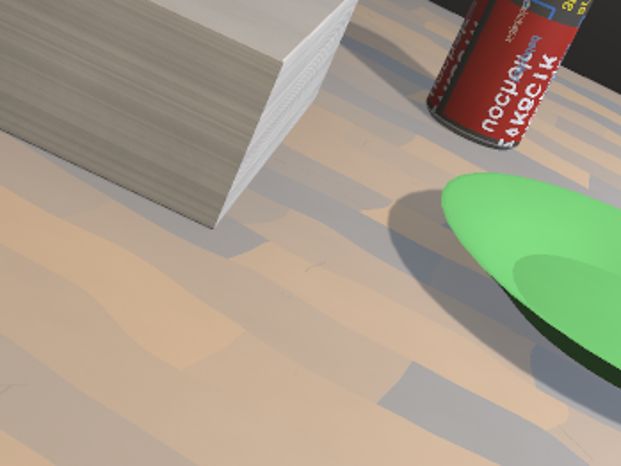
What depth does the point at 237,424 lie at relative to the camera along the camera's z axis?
345 millimetres

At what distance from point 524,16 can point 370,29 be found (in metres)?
0.220

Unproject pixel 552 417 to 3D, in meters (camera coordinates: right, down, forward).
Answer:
(0.090, 0.068, 0.432)

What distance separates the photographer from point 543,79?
706mm

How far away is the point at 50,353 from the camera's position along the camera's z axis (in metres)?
0.338

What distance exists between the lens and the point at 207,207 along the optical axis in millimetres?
452

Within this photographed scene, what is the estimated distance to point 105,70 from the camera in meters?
0.440

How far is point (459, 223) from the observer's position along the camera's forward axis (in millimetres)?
517

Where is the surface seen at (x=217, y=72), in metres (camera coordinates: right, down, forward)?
(-0.035, -0.061, 0.432)

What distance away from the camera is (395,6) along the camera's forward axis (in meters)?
1.006

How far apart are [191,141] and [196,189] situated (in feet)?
0.064

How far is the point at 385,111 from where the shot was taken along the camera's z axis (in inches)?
27.62

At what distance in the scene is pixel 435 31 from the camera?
3.209 feet

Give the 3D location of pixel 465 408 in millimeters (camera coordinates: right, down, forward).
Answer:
(55, 62, 411)
